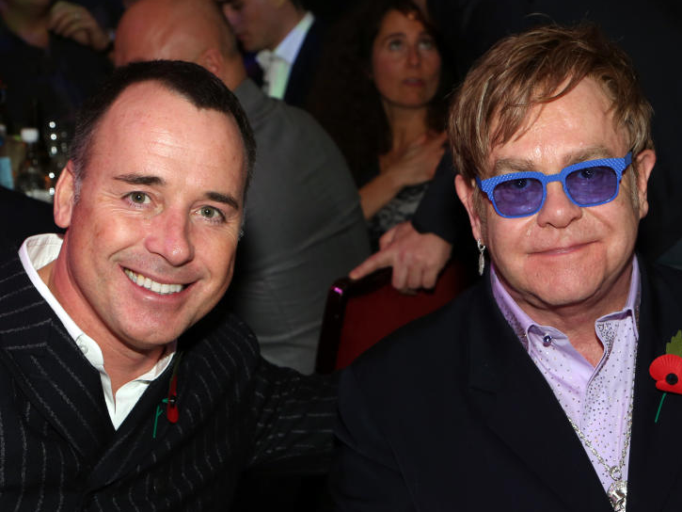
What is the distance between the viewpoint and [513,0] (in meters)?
2.77

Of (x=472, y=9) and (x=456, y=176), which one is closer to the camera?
(x=456, y=176)

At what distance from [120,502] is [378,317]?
3.12 feet

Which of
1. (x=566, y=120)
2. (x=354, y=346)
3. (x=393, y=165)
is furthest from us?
(x=393, y=165)

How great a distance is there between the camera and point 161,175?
1.86 meters

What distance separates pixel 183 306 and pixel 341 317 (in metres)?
0.63

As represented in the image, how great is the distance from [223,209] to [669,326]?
3.14ft

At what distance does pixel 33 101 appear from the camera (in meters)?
4.45

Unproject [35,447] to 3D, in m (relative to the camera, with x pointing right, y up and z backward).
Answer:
(-0.57, -0.35, -1.74)

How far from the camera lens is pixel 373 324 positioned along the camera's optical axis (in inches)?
101

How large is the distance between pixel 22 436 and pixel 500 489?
0.90 m

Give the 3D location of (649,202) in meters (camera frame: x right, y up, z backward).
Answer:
(0.88, 0.15, -2.64)

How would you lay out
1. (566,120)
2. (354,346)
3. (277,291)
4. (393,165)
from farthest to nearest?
1. (393,165)
2. (277,291)
3. (354,346)
4. (566,120)

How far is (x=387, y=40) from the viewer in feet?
15.8

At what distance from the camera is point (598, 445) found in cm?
183

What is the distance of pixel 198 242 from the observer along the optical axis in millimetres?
1926

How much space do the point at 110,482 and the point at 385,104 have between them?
11.3ft

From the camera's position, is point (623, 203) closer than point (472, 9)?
Yes

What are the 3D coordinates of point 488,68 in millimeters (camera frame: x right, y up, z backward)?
(299, 379, -1889)

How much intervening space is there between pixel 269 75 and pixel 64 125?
1.93 metres

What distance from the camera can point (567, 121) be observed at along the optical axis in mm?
1798

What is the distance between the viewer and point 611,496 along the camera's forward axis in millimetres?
1784

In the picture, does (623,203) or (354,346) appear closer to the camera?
(623,203)
